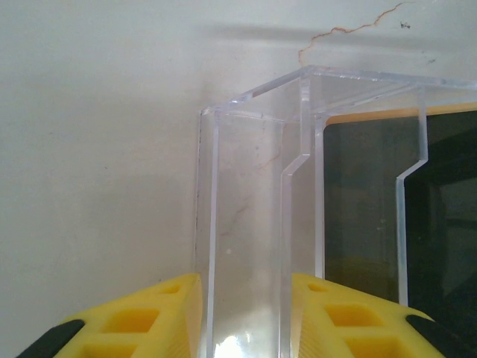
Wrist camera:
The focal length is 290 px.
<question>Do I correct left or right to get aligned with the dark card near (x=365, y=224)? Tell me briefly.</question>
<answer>Right, I think.</answer>
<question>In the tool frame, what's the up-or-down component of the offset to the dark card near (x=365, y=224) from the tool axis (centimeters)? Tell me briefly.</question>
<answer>1.1 cm up in the wrist view.</answer>
